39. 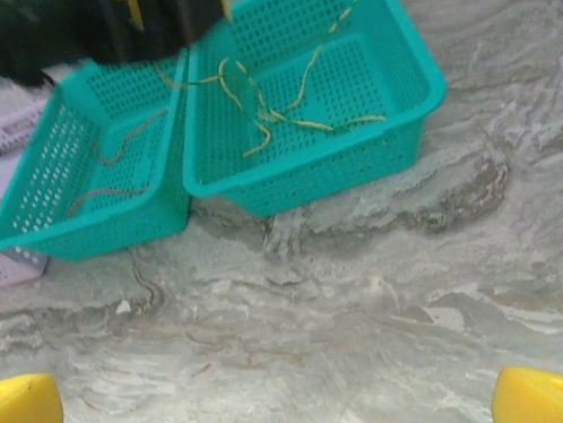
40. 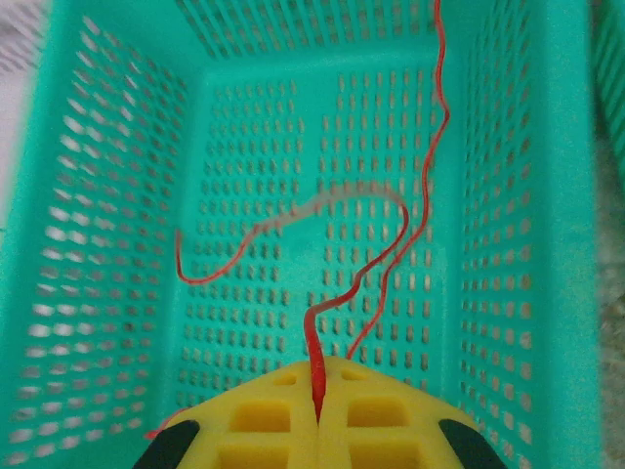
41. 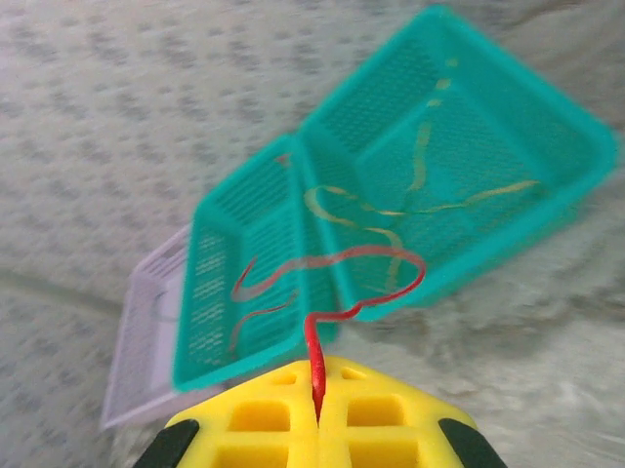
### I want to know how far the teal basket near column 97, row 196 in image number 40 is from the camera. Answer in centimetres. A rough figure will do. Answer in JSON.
{"value_cm": 23}

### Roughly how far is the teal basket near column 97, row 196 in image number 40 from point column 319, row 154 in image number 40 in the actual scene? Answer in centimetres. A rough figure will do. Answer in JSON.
{"value_cm": 14}

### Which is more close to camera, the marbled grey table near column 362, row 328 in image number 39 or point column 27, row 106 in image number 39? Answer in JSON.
{"value": "marbled grey table near column 362, row 328 in image number 39"}

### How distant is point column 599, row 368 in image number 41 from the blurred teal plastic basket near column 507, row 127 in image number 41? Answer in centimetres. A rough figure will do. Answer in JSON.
{"value_cm": 27}

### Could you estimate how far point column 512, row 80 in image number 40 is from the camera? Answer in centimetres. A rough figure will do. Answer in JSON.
{"value_cm": 16}

